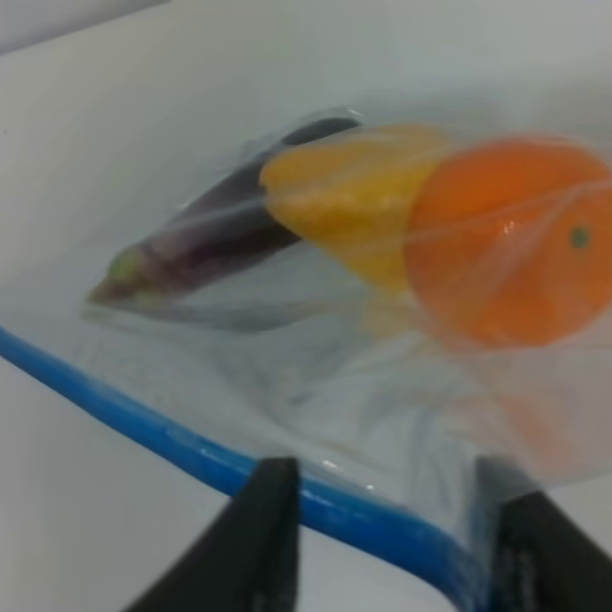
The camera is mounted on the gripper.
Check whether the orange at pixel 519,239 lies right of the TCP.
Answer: yep
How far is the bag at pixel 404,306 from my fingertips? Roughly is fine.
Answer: 22 cm
